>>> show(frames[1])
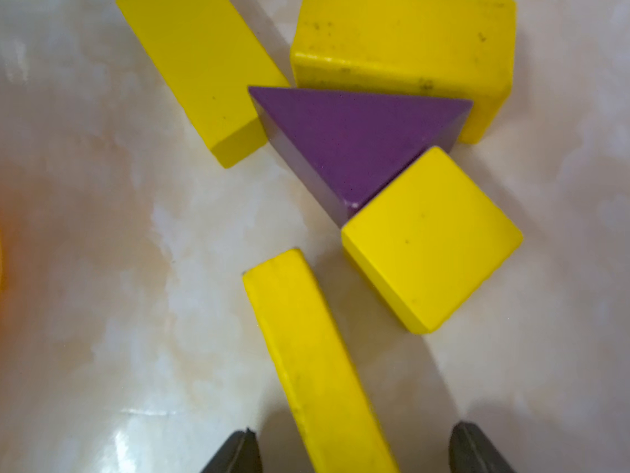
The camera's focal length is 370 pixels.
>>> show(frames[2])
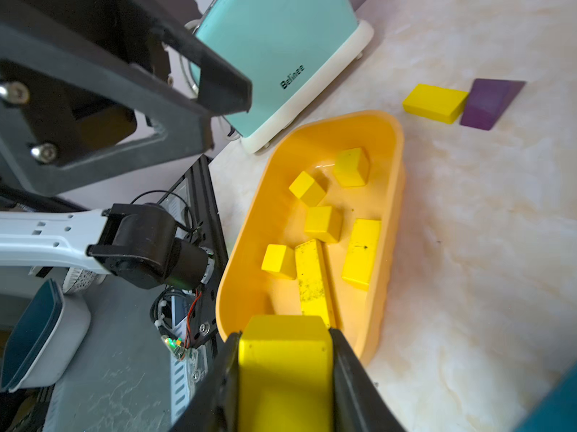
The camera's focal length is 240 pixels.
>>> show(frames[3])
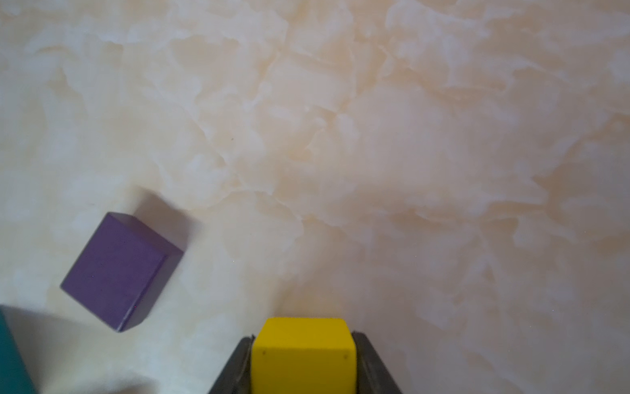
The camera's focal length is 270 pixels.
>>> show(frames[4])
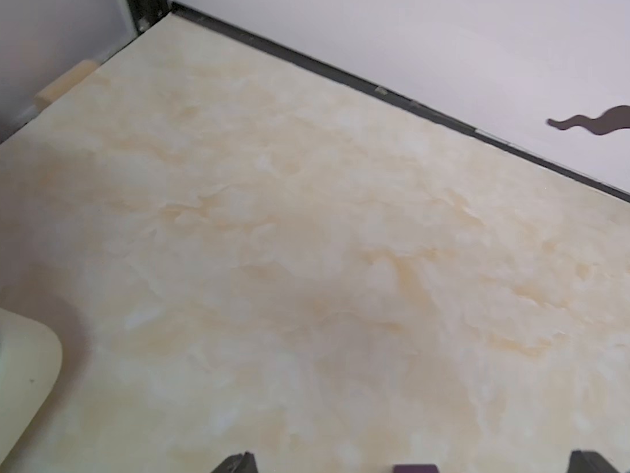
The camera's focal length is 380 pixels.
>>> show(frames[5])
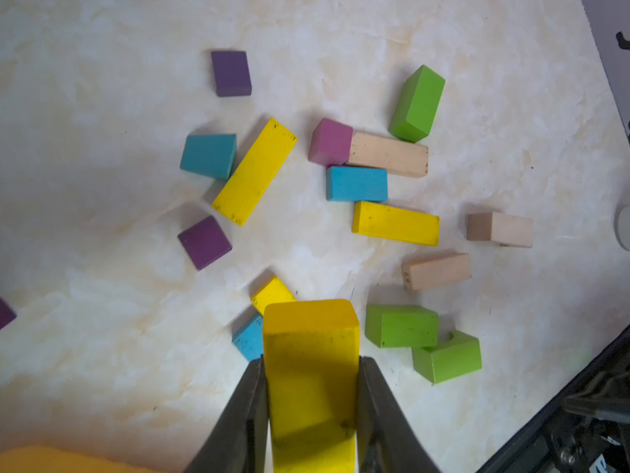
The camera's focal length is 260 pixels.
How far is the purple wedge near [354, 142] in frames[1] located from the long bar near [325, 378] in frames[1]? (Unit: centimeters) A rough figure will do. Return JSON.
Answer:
{"value_cm": 5}
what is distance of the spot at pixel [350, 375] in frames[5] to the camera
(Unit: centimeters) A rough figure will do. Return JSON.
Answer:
{"value_cm": 8}
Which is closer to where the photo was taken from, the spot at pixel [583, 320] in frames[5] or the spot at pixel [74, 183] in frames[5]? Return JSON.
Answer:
{"value": "spot at pixel [74, 183] in frames[5]"}
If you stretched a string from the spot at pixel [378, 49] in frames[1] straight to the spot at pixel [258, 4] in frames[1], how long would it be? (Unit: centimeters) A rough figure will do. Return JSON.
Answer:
{"value_cm": 6}
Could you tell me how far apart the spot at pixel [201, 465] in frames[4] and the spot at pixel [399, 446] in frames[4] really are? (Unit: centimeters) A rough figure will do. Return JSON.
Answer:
{"value_cm": 11}
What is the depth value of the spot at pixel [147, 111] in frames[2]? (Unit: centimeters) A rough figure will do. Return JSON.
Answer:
{"value_cm": 8}
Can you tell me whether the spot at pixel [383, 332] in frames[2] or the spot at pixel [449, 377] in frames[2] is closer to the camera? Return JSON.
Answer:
{"value": "spot at pixel [449, 377] in frames[2]"}
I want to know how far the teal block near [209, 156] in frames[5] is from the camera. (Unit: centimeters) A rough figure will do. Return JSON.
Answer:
{"value_cm": 20}
